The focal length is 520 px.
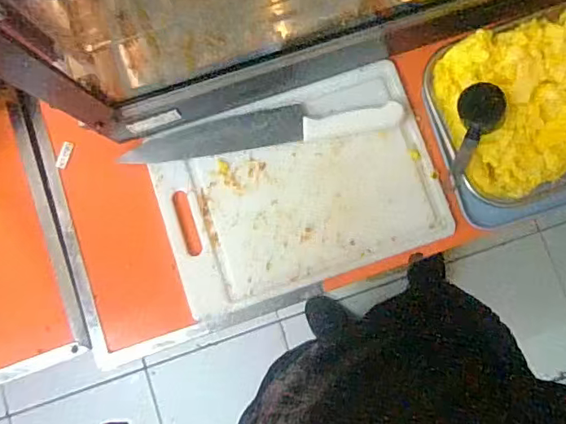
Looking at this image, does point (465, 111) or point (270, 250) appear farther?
point (270, 250)

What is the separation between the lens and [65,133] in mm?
698

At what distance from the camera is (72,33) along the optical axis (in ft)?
1.732

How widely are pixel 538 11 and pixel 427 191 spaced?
0.858ft

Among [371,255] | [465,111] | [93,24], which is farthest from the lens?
[371,255]

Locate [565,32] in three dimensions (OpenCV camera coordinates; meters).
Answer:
(0.347, -0.221, 0.601)

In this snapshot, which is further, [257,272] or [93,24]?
[257,272]

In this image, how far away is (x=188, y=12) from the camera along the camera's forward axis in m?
0.584

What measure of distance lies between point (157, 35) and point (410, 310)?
1.401 ft

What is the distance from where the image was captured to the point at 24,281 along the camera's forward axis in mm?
898

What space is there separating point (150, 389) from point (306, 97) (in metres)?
0.411

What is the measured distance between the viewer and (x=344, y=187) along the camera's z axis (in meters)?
0.663

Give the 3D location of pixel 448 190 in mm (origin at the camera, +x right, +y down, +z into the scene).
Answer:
(213, -29, 653)

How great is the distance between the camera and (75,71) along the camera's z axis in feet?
1.789

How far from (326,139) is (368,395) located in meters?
0.315

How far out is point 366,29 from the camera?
643mm

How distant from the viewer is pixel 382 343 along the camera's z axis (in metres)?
0.536

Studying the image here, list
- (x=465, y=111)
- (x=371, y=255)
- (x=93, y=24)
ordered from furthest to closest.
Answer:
(x=371, y=255), (x=465, y=111), (x=93, y=24)

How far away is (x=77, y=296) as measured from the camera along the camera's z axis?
26.59 inches

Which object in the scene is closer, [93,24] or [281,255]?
[93,24]

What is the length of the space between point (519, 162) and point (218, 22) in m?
0.396

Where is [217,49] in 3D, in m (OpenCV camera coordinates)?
(-0.079, -0.196, 0.612)

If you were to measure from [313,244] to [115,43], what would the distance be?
33.1cm
